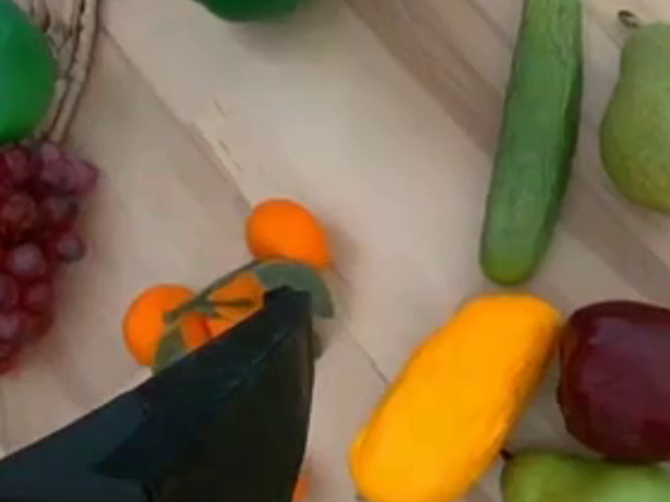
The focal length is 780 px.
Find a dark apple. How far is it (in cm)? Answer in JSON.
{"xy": [635, 380], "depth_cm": 31.2}
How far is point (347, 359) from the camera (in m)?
0.392
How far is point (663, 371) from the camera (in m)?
0.313
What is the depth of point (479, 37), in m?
0.417
